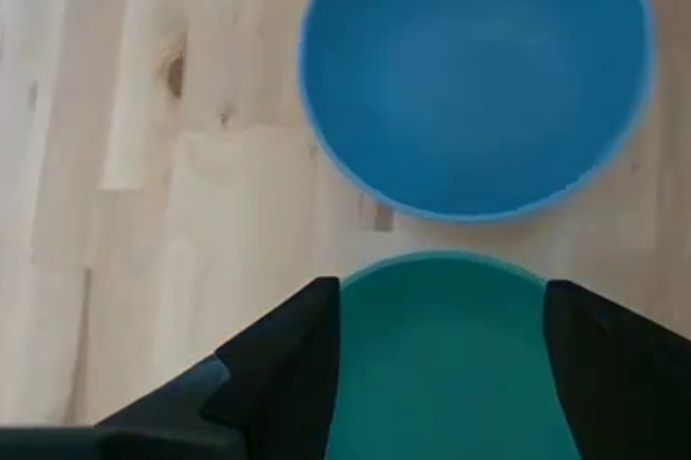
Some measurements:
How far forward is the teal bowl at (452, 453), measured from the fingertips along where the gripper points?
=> Roughly 13.3 centimetres.
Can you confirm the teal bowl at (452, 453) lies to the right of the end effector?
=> Yes
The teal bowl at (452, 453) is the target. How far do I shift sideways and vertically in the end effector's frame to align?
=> Right 1.8 centimetres / down 15.7 centimetres.
